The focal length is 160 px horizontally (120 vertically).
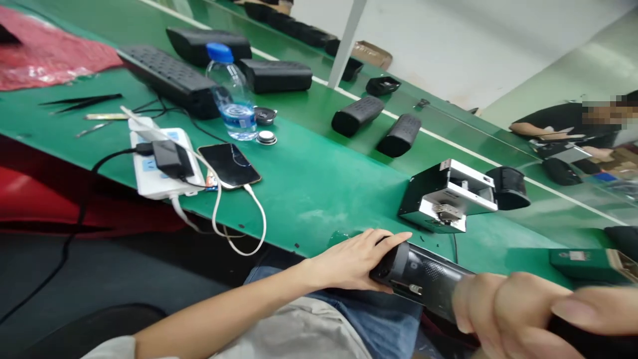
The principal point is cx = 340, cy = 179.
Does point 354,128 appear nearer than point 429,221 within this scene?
No

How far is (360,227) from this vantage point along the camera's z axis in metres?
0.36

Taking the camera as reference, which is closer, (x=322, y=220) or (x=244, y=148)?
(x=322, y=220)

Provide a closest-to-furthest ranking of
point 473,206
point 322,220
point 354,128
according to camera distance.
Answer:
point 322,220
point 473,206
point 354,128

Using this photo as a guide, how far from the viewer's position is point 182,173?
27.0 centimetres

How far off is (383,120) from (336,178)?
18.94 inches

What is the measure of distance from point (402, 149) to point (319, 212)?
36.0cm

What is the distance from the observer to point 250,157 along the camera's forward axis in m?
0.39

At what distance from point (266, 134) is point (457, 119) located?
1.31 m

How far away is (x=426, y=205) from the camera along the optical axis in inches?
14.26

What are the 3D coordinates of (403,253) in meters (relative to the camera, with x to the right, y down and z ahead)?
(0.104, 0.163, 0.258)

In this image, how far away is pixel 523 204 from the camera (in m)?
0.51

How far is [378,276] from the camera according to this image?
0.26 meters

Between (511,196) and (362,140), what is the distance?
1.780 ft

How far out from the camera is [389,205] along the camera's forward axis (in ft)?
1.41

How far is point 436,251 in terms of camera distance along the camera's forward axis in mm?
390

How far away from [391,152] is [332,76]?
0.53 meters

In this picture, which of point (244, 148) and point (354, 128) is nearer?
point (244, 148)

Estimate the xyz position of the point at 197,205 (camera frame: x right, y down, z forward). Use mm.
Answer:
(-270, 65, 295)

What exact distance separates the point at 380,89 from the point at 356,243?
38.94 inches

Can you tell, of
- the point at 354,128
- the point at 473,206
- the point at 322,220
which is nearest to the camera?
the point at 322,220

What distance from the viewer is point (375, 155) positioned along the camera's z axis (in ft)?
1.79

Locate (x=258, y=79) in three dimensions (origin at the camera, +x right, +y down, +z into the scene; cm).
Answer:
(-26.1, -42.1, 49.6)
